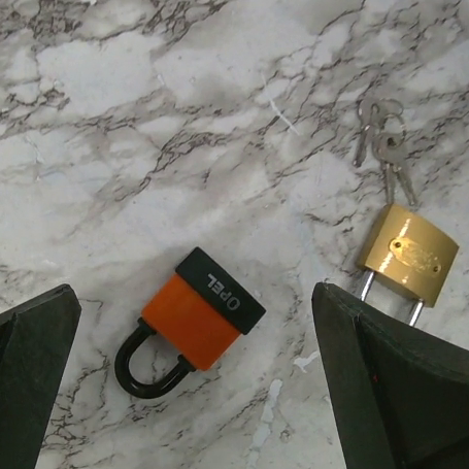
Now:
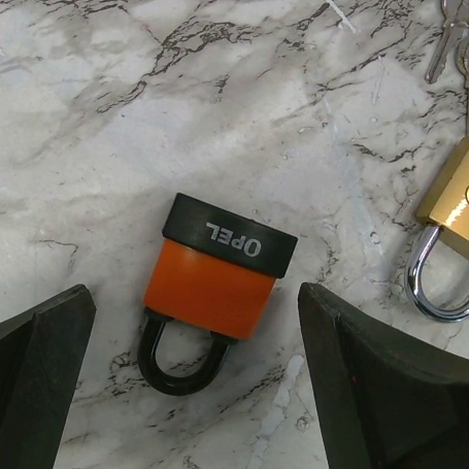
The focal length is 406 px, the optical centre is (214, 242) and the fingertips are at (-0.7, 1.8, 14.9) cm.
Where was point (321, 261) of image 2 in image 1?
[288, 303]
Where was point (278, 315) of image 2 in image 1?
[260, 347]
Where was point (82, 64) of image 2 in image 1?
[103, 167]
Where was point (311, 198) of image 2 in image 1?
[278, 255]
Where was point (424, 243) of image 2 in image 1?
[363, 285]
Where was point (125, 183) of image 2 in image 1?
[137, 252]
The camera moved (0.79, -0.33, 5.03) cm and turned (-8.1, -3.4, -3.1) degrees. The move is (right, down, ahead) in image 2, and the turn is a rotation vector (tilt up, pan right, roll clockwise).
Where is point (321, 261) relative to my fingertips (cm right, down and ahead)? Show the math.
Match in image 1: (288, 303)
Lens distortion: small, but there's too little parallax to triangulate reliably
Estimated depth ≈ 16.5 cm
Right of the camera = (x − centre x) × depth / focal length = (321 − 214) × 16.5 / 406 = 4.3 cm
Down from the camera = (y − centre y) × depth / focal length = (261 − 242) × 16.5 / 406 = 0.8 cm
From the fingertips = (right, down, depth) − fingertips = (4.3, 0.8, 16.5) − (-0.7, 1.8, 14.9) = (5.0, -1.0, 1.6) cm
Would the fingertips close on that exact spot? no
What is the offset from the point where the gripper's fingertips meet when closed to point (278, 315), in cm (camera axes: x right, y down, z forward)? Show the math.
Match in image 1: (260, 347)
Lens distortion: small
With the camera's turn undone = (260, 347) rotated by (8.1, 3.4, 3.1) degrees = (279, 291)
Parallax in y = 291 − 315 = -24 px
Pixels from centre = 291 − 242 = 49 px
Depth = (focal length × move down − pixels from centre × move ahead) / parallax = (406 × (-0.33) − 49 × 5.03) / (-24) = (-133.98 − 246.47) / (-24) = -380.45 / (-24) = 15.9 cm
Right of the camera = (x − centre x) × depth / focal length = (278 − 214) × 15.9 / 406 = 2.5 cm
Down from the camera = (y − centre y) × depth / focal length = (315 − 242) × 15.9 / 406 = 2.9 cm
From the fingertips = (right, down, depth) − fingertips = (2.5, 2.9, 15.9) − (-0.7, 1.8, 14.9) = (3.2, 1.1, 1.0) cm
Would the fingertips close on that exact spot? maybe
